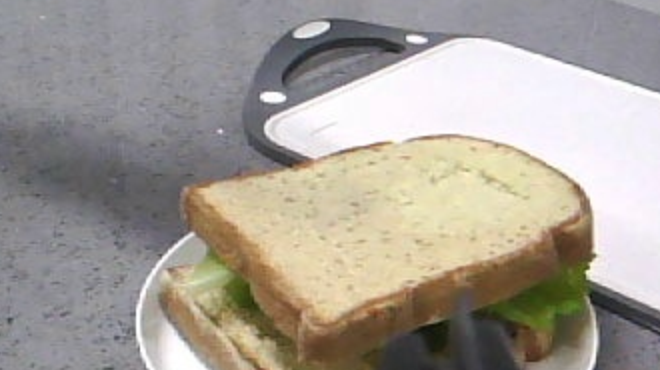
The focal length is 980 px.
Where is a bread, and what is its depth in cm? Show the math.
Location: (361, 245)
Endpoints: (246, 278), (587, 198)
Size in the image = √((587 - 246)² + (278 - 198)²) = 350 px
True size ≈ 13.7 cm
Depth = focal length · true size / size in the image = 980 · 13.7 / 350 = 38.4 cm
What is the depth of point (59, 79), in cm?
61.6
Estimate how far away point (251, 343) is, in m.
0.363
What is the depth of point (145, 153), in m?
0.541
